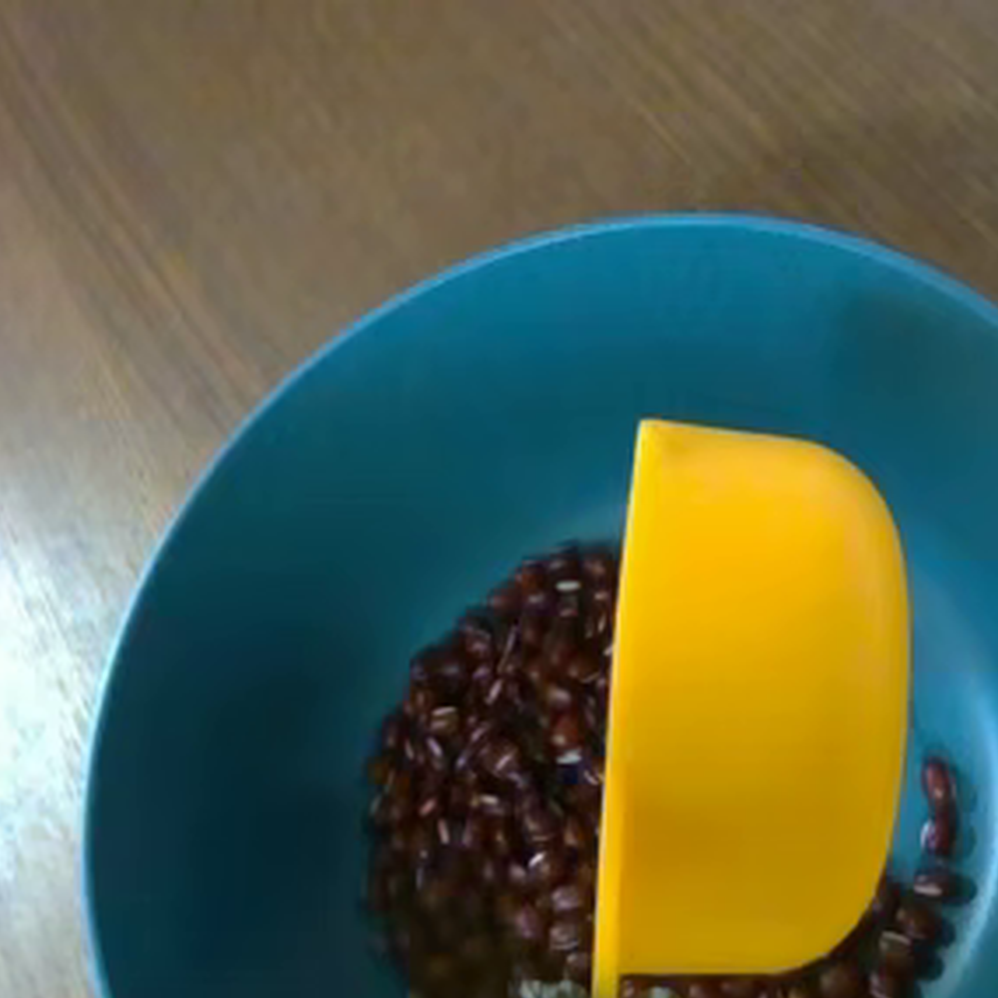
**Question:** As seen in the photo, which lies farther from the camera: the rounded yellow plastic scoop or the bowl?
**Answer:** the bowl

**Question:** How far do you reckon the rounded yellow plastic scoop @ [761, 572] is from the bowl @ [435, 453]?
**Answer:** 12.5 cm

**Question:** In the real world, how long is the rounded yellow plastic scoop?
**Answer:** 5.4 cm

